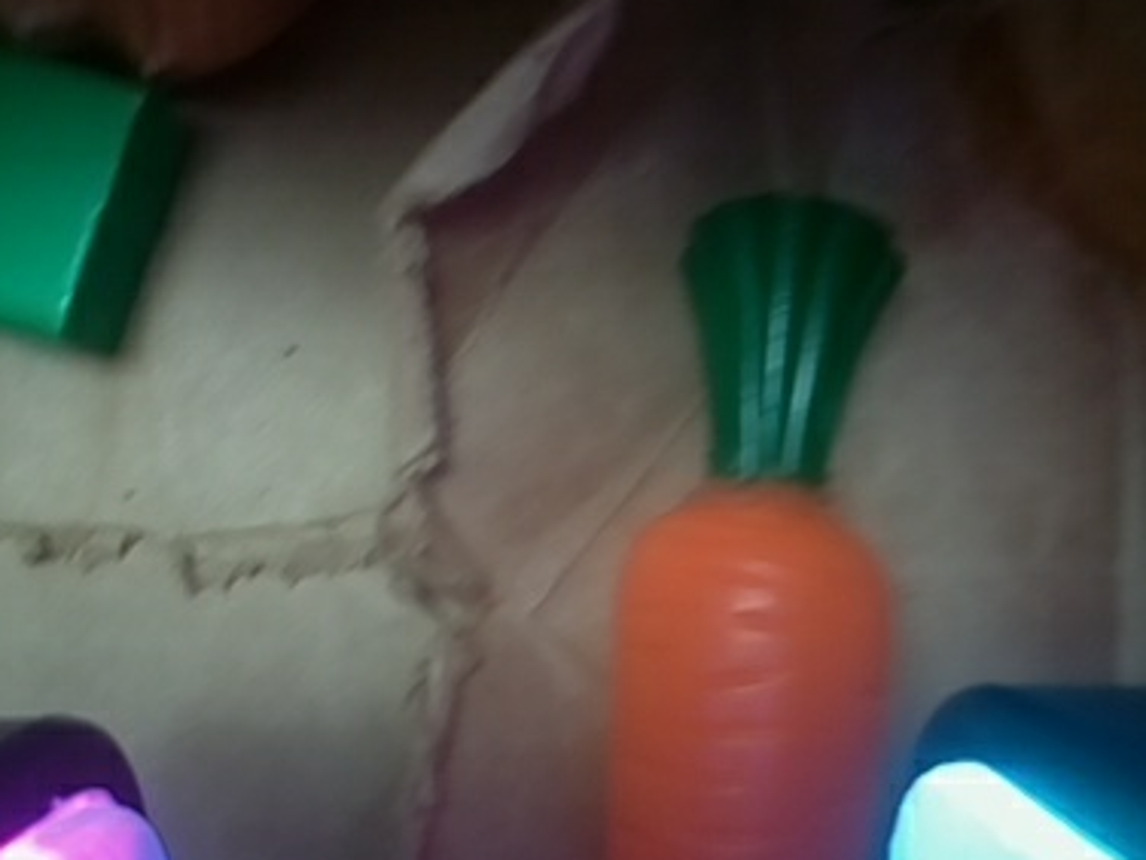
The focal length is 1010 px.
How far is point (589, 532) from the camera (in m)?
0.120
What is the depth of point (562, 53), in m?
0.105
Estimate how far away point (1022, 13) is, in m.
0.123
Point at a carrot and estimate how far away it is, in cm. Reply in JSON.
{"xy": [754, 629], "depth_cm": 10.2}
